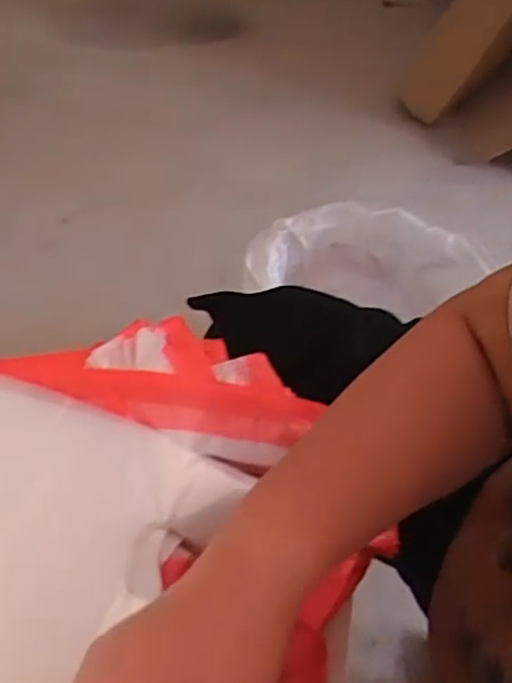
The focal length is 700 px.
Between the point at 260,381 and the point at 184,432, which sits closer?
the point at 184,432

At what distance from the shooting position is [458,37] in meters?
1.25

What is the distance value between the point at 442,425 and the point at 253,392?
0.649 ft

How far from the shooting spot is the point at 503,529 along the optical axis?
52.7 cm

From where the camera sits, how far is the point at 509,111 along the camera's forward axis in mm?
1284

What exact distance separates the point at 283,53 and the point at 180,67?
0.24 meters

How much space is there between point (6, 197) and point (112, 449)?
1.13 m

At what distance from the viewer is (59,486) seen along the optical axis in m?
0.47

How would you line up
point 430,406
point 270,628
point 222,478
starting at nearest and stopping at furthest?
point 270,628
point 430,406
point 222,478

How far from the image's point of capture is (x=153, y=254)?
1193 mm

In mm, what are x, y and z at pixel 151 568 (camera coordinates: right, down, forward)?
(-67, 144, 451)

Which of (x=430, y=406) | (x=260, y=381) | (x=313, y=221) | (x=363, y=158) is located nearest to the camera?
(x=430, y=406)

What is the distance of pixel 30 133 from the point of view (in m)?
1.50

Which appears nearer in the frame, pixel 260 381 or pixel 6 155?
pixel 260 381

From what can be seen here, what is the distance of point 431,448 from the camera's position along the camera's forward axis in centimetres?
38.4

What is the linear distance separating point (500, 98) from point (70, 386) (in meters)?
1.08

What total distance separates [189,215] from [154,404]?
2.482ft

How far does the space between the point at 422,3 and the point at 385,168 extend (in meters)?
0.49

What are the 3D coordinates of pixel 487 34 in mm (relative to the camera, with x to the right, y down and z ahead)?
(408, -542, 1239)

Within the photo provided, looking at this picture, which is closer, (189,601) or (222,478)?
(189,601)

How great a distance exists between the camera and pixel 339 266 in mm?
1052

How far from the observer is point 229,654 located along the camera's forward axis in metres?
0.30

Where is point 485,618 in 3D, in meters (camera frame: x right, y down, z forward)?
(0.161, 0.194, 0.496)
